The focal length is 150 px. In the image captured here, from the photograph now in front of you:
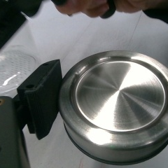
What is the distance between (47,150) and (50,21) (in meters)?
0.256

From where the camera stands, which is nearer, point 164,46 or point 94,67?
point 94,67

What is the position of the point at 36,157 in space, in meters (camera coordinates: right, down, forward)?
(-0.049, 0.078, 0.171)

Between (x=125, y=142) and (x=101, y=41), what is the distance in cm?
23.4

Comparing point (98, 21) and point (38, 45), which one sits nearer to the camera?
point (38, 45)

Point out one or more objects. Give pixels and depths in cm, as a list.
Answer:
- round brushed-steel lid (121, 105): 8.3 cm

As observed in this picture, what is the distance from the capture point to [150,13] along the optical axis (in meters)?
0.180

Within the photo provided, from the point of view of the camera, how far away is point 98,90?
3.64 inches

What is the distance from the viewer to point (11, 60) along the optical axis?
0.264m

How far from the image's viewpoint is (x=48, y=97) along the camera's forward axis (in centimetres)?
8.6

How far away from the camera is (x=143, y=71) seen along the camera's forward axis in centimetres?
9.4

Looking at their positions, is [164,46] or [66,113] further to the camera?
[164,46]

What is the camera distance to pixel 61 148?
0.173 m

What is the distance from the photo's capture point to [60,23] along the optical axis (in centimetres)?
32.3

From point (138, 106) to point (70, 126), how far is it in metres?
0.038

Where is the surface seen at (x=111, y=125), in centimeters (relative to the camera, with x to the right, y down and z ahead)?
(1.4, 2.1, 7.6)

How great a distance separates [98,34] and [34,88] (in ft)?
0.791

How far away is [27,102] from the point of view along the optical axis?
7.7 cm
